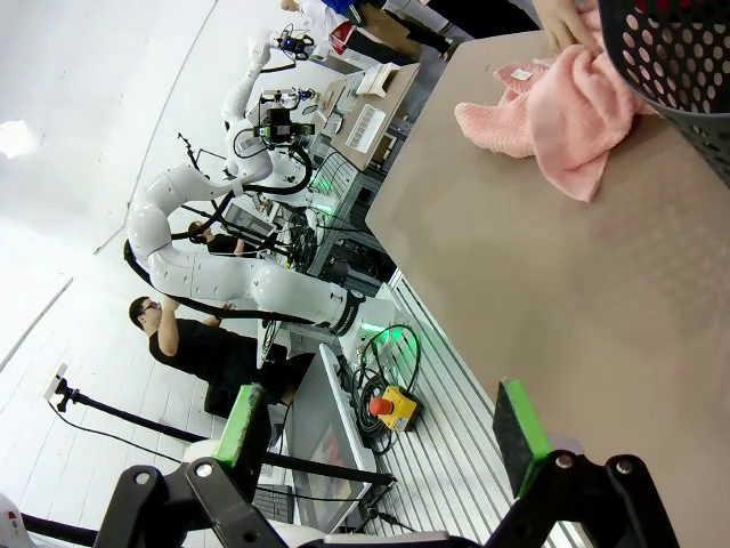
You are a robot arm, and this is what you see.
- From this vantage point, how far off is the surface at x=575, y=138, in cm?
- 48.0 centimeters
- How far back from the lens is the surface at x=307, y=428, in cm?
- 125.3 centimeters
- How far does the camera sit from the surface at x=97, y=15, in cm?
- 279.7 centimeters
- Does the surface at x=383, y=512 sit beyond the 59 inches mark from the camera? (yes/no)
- no
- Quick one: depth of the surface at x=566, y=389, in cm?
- 41.7 centimeters
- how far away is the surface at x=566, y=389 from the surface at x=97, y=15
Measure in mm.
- 4617 millimeters
